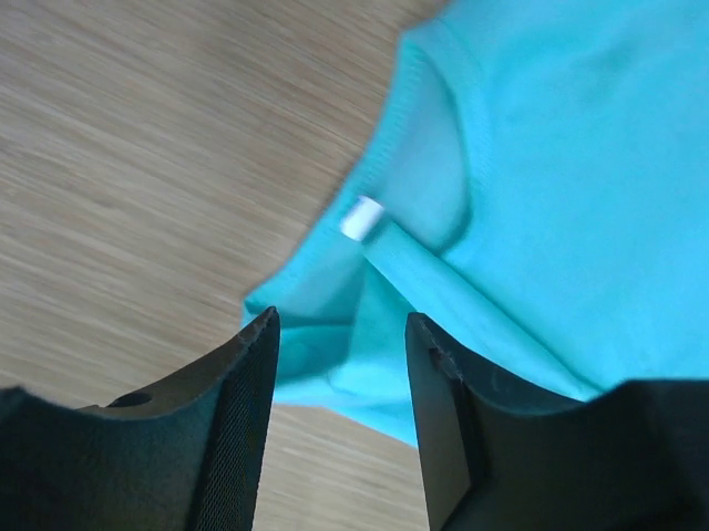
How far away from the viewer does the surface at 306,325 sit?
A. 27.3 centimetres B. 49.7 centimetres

A

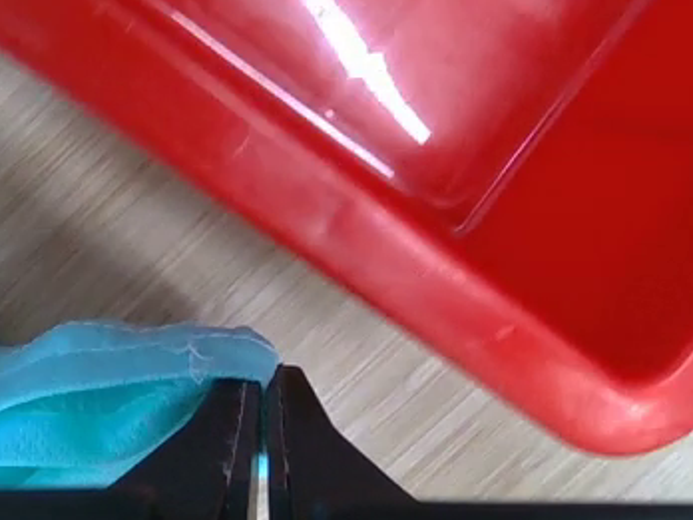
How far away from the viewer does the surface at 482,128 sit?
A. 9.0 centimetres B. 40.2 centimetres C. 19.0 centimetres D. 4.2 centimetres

C

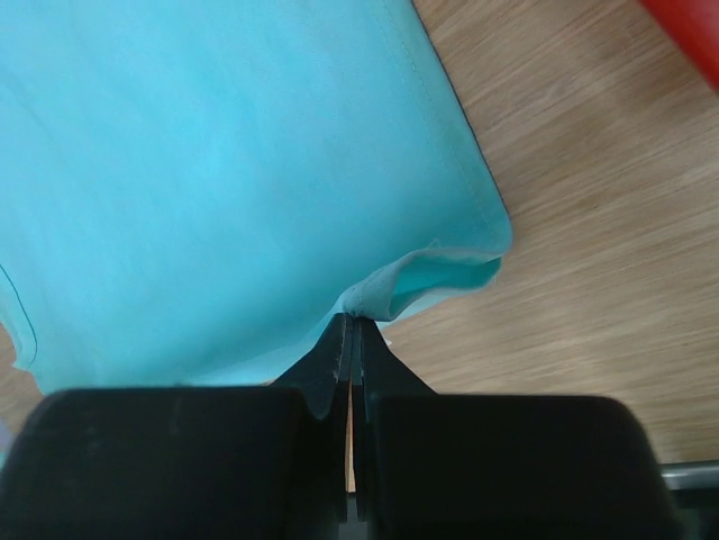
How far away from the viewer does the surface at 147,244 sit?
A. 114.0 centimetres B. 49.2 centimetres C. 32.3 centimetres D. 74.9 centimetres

C

